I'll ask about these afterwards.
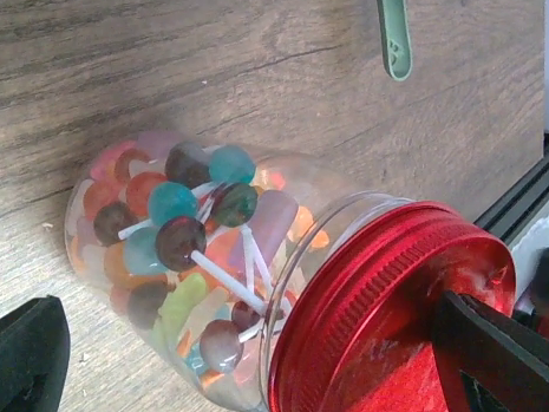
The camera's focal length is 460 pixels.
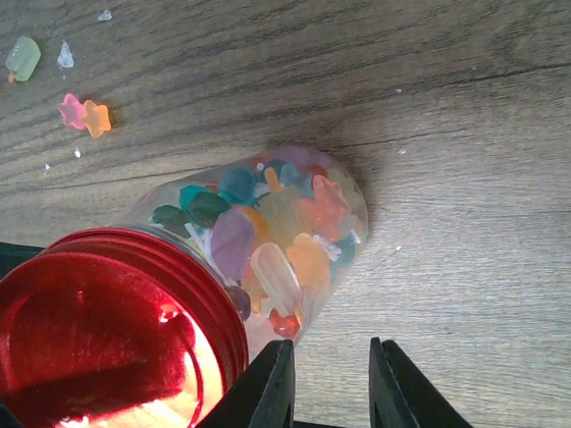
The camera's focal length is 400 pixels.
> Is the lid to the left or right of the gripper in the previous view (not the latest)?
Right
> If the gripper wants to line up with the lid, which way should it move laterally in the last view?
Left
